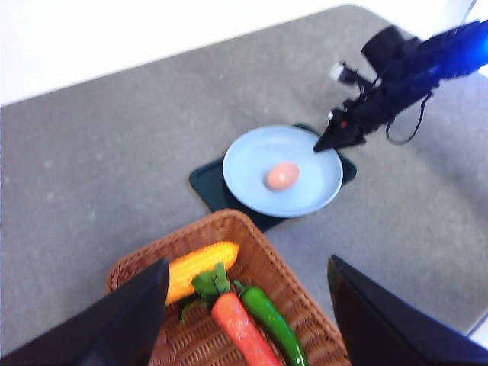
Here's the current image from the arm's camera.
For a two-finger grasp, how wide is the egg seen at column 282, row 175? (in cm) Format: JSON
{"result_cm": 6.4}
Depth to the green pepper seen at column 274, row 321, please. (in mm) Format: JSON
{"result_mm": 414}
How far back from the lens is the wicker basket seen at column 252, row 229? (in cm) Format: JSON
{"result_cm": 47.4}
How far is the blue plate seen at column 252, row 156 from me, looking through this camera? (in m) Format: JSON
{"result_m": 0.651}
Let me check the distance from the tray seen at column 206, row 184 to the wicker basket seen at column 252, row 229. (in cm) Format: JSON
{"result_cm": 16.2}
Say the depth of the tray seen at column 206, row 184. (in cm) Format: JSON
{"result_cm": 60.0}
